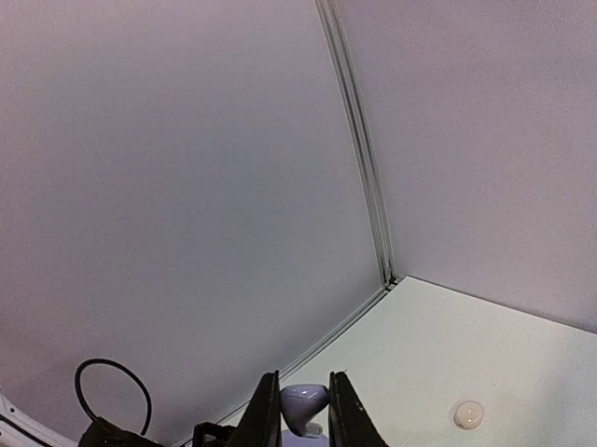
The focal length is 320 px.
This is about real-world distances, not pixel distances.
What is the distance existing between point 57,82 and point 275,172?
1.411ft

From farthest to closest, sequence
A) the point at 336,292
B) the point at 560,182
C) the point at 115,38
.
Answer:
the point at 336,292
the point at 560,182
the point at 115,38

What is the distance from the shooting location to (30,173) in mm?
349

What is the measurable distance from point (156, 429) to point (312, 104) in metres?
0.769

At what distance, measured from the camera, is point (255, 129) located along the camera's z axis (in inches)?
22.62

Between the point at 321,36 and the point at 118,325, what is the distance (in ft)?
2.340

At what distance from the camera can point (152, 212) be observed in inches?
18.99

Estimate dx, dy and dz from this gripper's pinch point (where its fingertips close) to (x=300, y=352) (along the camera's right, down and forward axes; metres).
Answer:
(0.001, 0.264, 0.639)

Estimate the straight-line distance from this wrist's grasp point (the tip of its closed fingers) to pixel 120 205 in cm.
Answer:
46.1

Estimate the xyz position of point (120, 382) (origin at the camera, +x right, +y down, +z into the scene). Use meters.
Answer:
(-0.329, 0.294, 0.471)

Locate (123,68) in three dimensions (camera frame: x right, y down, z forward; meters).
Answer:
(-0.279, -0.244, 0.409)

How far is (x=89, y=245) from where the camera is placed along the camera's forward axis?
0.423 m

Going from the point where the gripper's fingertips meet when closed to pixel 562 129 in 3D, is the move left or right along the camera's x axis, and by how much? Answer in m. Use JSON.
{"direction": "right", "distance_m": 0.420}

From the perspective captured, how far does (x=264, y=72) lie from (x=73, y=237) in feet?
1.475

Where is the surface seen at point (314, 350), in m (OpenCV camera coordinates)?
(0.036, 0.310, 0.727)

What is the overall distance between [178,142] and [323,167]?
321mm

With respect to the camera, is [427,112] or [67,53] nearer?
[67,53]

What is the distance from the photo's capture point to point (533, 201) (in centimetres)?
47.1

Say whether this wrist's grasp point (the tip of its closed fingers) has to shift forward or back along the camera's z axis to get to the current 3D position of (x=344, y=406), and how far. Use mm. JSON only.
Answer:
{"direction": "back", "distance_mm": 23}

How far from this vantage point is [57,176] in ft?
1.241

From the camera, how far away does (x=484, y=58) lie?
0.425m

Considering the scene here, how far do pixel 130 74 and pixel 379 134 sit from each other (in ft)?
1.733

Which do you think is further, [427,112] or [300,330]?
[300,330]

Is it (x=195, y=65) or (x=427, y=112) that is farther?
(x=427, y=112)

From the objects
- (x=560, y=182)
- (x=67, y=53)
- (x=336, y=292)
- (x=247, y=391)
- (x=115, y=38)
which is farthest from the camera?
(x=336, y=292)

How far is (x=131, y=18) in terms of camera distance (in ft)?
1.294

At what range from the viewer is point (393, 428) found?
447 millimetres
